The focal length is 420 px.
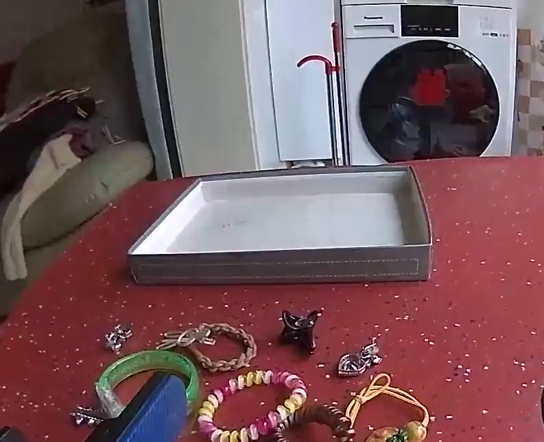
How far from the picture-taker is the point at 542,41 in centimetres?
120.1

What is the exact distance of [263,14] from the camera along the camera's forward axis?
1358 millimetres

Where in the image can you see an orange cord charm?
[391,421]

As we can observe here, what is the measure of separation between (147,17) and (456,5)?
0.990m

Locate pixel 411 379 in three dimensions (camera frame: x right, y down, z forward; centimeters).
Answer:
(9.0, 10.5, 25.3)

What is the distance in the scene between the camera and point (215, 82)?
120.8cm

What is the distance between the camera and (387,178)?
1.732ft

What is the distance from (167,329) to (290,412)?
158 millimetres

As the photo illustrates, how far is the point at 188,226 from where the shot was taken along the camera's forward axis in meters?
0.527

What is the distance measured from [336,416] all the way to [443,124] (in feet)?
4.476

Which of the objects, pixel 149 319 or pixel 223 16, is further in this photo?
pixel 223 16

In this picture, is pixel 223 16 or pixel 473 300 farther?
pixel 223 16

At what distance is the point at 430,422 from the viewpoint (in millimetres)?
217

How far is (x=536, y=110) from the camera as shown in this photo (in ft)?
4.264

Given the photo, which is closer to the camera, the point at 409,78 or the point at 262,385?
the point at 262,385

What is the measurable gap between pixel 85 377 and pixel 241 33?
1.054 meters

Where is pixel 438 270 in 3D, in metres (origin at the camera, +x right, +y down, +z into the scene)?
(0.150, 0.045, 0.362)

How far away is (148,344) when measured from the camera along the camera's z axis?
331 millimetres
